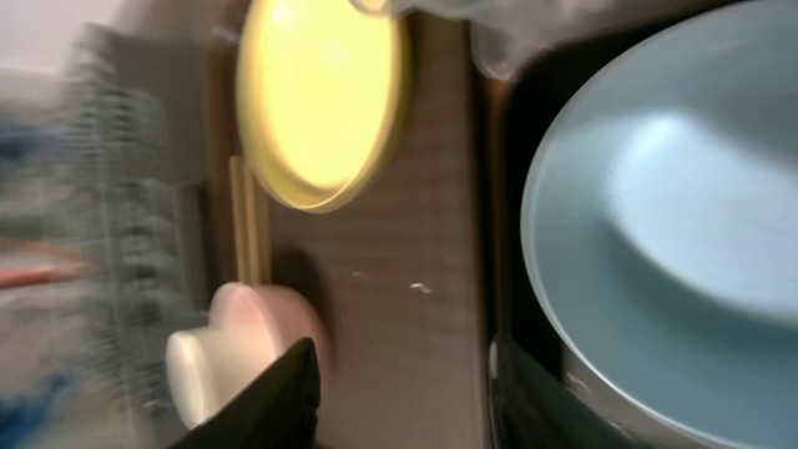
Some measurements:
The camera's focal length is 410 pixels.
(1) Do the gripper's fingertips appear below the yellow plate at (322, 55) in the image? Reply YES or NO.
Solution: YES
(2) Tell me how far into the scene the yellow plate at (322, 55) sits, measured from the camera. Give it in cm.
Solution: 29.1
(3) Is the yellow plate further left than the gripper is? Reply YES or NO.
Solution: YES
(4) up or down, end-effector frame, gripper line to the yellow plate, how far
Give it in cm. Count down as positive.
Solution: -6.0
